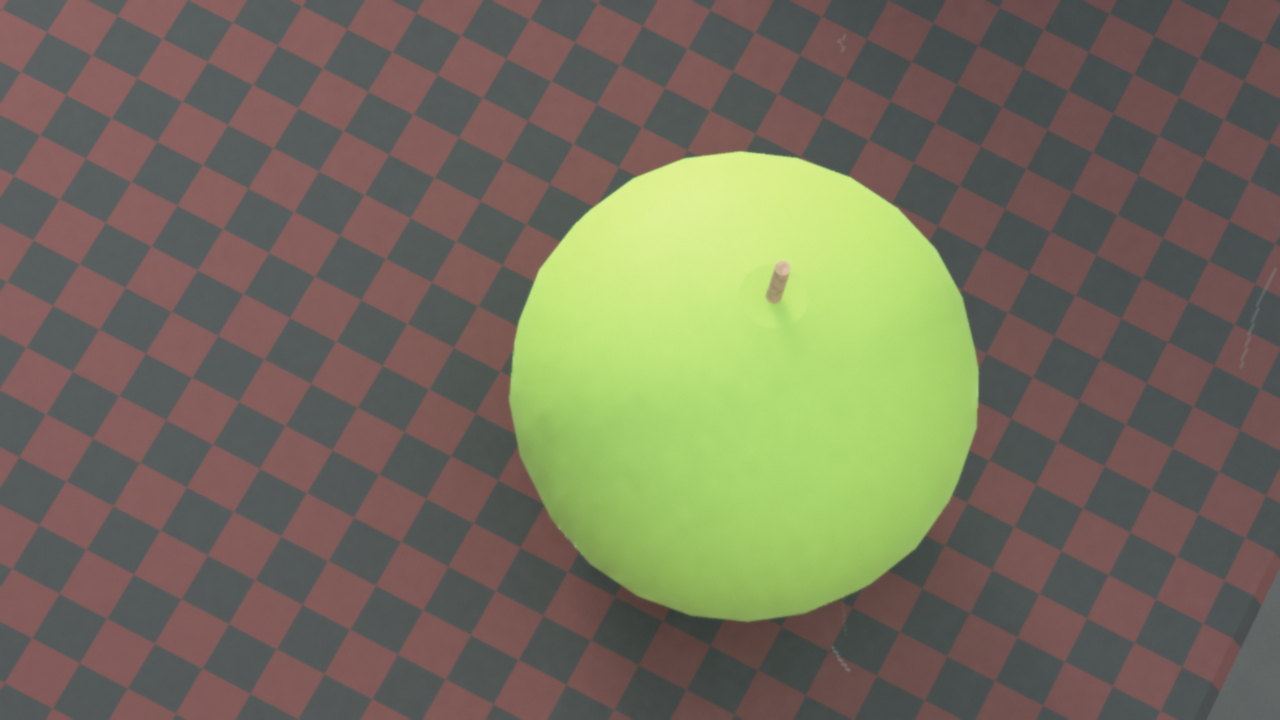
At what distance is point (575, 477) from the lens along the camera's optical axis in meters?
0.71

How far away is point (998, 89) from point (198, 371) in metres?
0.15

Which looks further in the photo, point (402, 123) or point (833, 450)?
point (402, 123)

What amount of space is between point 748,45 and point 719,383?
11.3 centimetres

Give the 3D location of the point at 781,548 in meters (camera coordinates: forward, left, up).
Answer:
(0.703, -0.021, -0.028)

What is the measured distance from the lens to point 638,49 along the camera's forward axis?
78.9 cm

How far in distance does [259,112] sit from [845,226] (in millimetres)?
118

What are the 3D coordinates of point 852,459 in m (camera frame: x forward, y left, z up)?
(0.699, -0.032, -0.015)

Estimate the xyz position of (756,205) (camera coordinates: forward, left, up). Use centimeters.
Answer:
(70.7, -1.8, 2.3)

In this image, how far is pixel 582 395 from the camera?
27.67 inches

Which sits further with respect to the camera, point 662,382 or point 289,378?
point 289,378

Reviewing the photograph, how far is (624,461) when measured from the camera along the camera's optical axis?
70.0cm

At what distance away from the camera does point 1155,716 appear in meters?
0.75

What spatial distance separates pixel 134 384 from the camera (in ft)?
2.48

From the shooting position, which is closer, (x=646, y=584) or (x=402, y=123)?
(x=646, y=584)

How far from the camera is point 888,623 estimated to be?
752mm

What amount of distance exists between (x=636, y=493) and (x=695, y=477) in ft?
0.03

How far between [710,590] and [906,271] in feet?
0.19

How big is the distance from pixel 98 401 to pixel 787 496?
0.403 ft

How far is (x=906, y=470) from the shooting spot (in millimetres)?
705

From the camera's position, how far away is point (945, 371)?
27.92 inches
